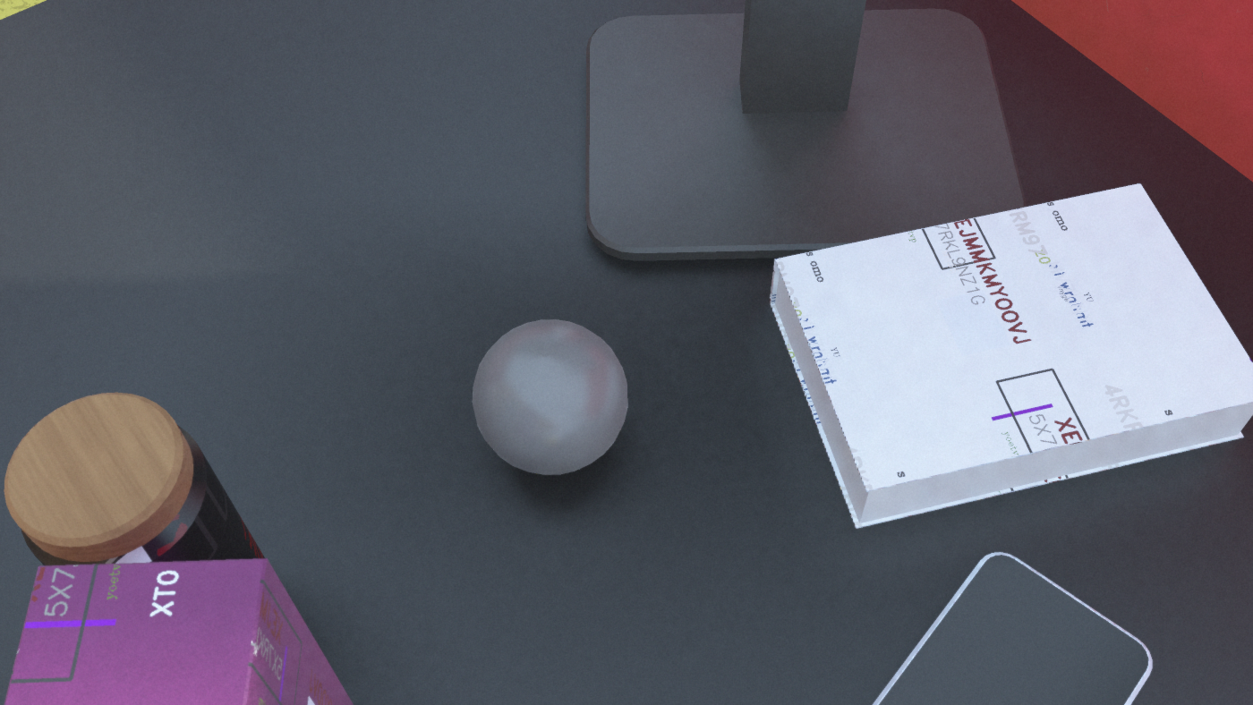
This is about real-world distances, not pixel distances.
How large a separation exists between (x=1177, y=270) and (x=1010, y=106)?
0.491ft

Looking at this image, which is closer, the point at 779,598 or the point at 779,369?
the point at 779,598

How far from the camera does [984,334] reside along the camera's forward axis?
56.3 cm

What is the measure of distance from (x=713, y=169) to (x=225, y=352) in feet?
0.84

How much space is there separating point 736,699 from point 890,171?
11.19 inches

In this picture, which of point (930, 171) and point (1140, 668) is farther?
point (930, 171)

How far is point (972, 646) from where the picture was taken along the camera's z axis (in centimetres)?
51.1

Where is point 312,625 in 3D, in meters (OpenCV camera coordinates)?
(-0.130, 0.113, 0.530)

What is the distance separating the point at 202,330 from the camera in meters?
0.61

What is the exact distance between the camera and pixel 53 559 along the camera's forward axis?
41.2 cm

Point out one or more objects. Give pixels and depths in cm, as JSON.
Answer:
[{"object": "ball", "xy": [549, 397], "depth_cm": 51.7}]

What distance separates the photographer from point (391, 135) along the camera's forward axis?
26.95 inches

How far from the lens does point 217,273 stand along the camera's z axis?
634 mm

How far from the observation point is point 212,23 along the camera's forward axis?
0.74 meters

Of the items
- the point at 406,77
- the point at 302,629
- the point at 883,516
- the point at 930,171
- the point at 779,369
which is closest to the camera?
the point at 302,629

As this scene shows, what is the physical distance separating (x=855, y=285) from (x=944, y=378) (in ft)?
0.20

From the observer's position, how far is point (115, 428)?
0.42 m

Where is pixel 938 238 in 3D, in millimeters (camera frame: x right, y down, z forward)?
(145, -53, 594)
